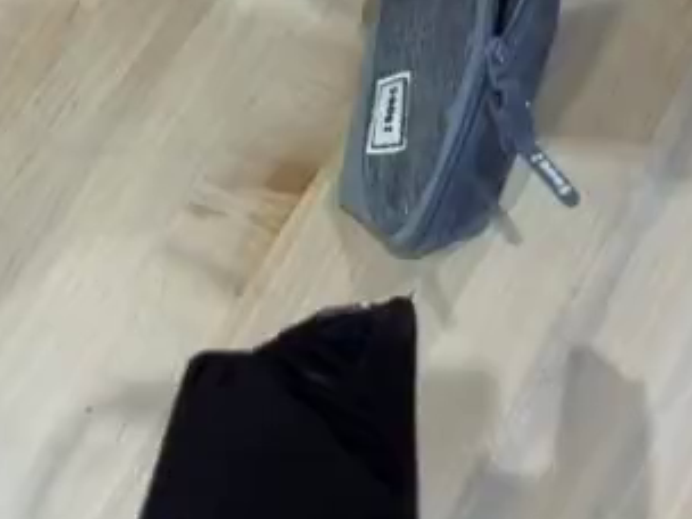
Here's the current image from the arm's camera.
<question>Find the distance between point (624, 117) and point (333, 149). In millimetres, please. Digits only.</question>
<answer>153</answer>
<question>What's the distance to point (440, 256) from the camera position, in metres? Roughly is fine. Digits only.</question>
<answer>0.41</answer>
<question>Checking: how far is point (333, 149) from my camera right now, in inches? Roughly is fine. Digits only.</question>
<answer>16</answer>
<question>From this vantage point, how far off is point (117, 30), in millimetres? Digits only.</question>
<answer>422</answer>
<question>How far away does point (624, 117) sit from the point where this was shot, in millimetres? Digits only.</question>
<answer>423</answer>
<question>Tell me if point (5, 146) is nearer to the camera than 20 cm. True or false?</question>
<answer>False</answer>
